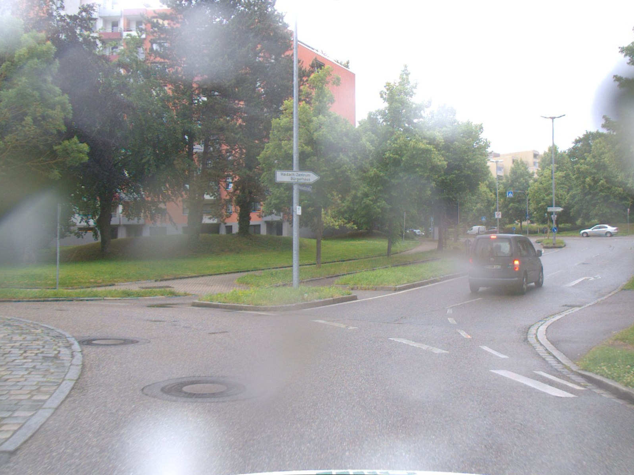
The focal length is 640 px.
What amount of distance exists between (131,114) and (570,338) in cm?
2901

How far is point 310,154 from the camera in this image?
34729 mm

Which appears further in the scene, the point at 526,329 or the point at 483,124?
the point at 483,124

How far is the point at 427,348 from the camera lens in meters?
9.68

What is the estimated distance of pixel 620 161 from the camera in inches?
901

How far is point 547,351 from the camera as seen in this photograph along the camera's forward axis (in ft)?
31.6

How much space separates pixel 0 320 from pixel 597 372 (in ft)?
32.9

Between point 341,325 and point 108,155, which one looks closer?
point 341,325

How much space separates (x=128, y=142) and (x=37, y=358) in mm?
34636

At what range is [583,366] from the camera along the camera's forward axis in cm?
817

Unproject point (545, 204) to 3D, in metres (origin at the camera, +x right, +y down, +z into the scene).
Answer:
(22.47, -3.10, 62.32)

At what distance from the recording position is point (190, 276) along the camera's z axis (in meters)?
30.5

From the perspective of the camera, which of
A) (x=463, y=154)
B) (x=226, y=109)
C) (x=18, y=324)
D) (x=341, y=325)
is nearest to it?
(x=18, y=324)

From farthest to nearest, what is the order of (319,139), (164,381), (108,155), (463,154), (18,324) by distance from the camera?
(463,154)
(108,155)
(319,139)
(18,324)
(164,381)

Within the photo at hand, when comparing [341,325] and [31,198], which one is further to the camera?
[31,198]

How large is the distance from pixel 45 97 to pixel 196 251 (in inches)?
858

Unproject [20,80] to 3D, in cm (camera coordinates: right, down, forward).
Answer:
(-991, -502, 2161)

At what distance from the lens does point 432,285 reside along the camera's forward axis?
22918 millimetres

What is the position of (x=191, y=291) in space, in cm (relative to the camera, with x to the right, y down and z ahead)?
(-493, 202, 2523)

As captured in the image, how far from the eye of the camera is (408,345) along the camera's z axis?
388 inches

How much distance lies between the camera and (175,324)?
39.8 ft

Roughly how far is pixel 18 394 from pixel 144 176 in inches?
1415

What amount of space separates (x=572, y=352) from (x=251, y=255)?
34237 mm
